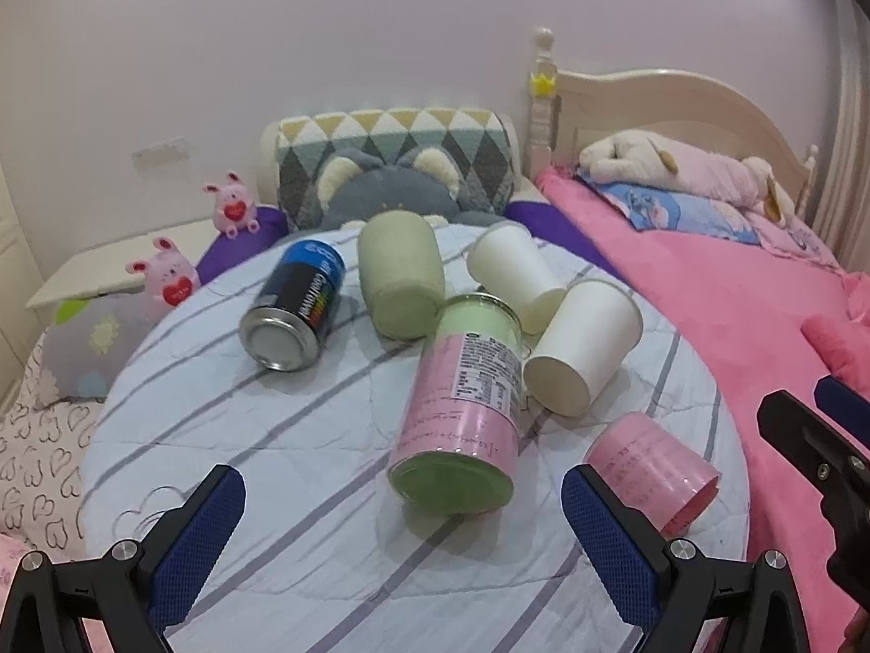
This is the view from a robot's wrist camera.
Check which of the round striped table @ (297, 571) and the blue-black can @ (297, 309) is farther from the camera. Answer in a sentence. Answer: For the round striped table @ (297, 571) versus the blue-black can @ (297, 309), the deeper object is the blue-black can.
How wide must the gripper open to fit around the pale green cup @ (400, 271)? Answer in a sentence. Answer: A grasp on the pale green cup @ (400, 271) requires a jaw opening of about 3 in.
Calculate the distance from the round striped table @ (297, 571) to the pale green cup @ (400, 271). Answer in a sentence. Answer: In the real scene, the round striped table @ (297, 571) and the pale green cup @ (400, 271) are separated by 9 in, point to point.
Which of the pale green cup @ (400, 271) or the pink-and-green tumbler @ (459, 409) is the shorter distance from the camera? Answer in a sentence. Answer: Between the pale green cup @ (400, 271) and the pink-and-green tumbler @ (459, 409), the lens is nearest to the pink-and-green tumbler.
